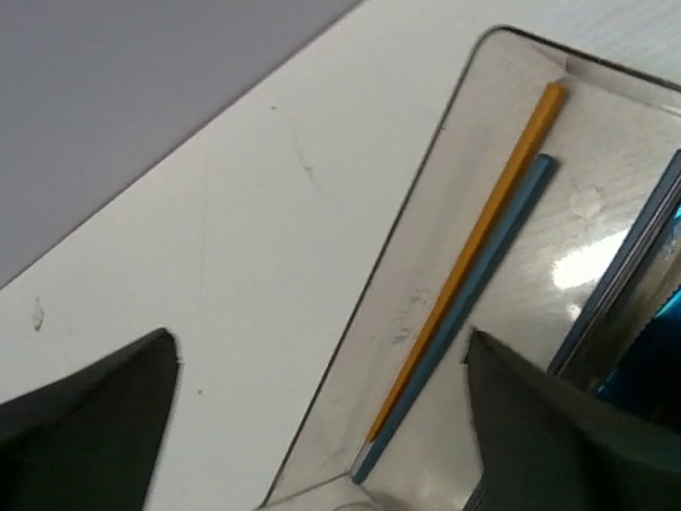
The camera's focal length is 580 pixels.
Input: depth of the spot at pixel (x=551, y=315)
Output: 9.3 inches
Input: Between the spot at pixel (x=151, y=338) and the spot at pixel (x=219, y=346), how far is it?
Output: 9.8 inches
Input: So how far away from us is the spot at pixel (x=151, y=338) in this picture?
Output: 5.4 inches
Input: How far are the spot at pixel (x=209, y=275) and the spot at pixel (x=6, y=186) from each other?
Output: 6.5 inches
